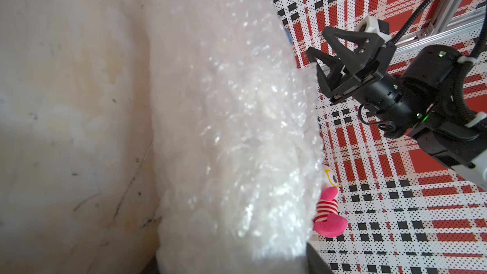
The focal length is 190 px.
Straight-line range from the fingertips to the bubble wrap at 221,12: 3.9 inches.
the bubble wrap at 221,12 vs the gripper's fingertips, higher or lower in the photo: Higher.
